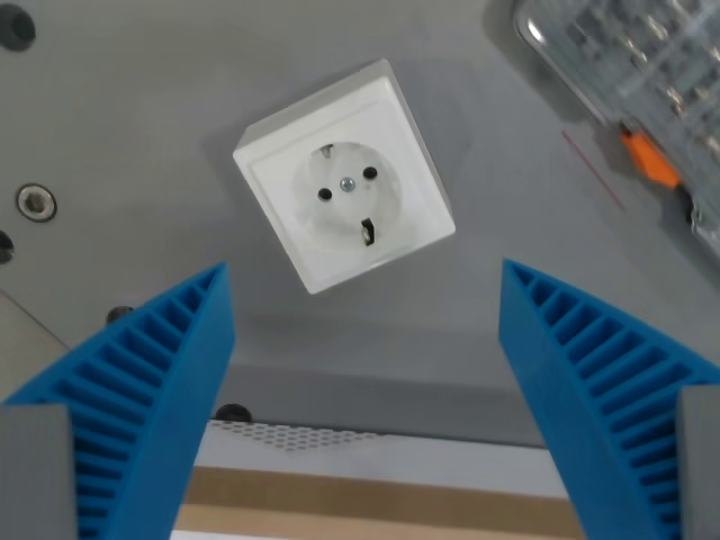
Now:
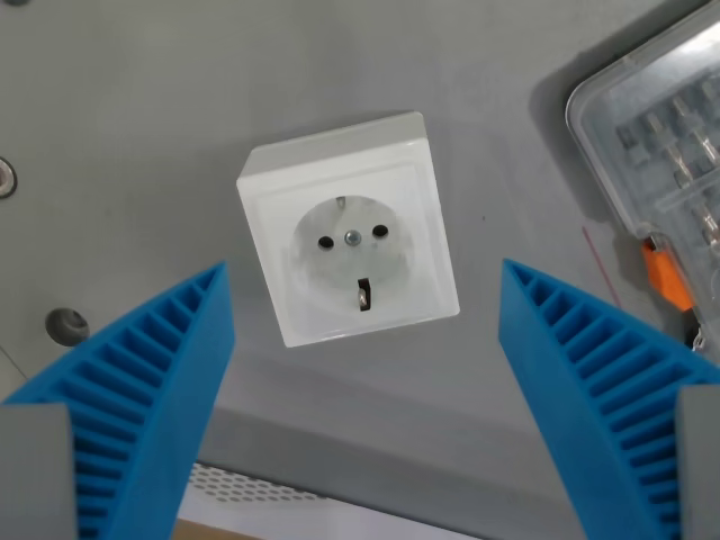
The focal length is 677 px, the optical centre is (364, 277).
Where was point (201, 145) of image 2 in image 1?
[201, 135]
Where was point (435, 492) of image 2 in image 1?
[485, 408]
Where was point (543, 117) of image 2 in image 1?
[499, 36]
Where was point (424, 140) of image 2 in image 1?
[385, 78]
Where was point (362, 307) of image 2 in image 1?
[367, 243]
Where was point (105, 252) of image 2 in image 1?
[142, 250]
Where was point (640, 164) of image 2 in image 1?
[595, 57]
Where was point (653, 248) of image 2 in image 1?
[629, 134]
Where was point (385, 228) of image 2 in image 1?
[373, 169]
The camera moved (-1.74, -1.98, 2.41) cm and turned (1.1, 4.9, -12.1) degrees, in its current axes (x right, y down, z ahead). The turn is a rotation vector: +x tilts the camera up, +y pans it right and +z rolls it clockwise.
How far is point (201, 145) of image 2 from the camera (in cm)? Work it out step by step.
Same point in image 1: (201, 135)
Lens distortion: small
Corrected for the turn = (201, 135) rotated by (-1.1, -4.9, 12.1) degrees = (173, 108)
Parallax in y = 108 - 145 = -37 px
Pixels from centre = 108 - 277 = -169 px
Depth = (focal length · move down - pixels from centre · move ahead) / parallax = (677 · (-1.98) - (-169) · 2.41) / (-37) = (-1340.46 - (-407.29)) / (-37) = -933.17 / (-37) = 25.2 cm
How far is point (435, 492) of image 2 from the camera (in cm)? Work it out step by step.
Same point in image 1: (485, 408)
Lens distortion: small
Corrected for the turn = (485, 408) rotated by (-1.1, -4.9, 12.1) degrees = (396, 436)
Parallax in y = 436 - 492 = -56 px
Pixels from centre = 436 - 277 = 159 px
Depth = (focal length · move down - pixels from centre · move ahead) / parallax = (677 · (-1.98) - 159 · 2.41) / (-56) = (-1340.46 - 383.19) / (-56) = -1723.65 / (-56) = 30.8 cm
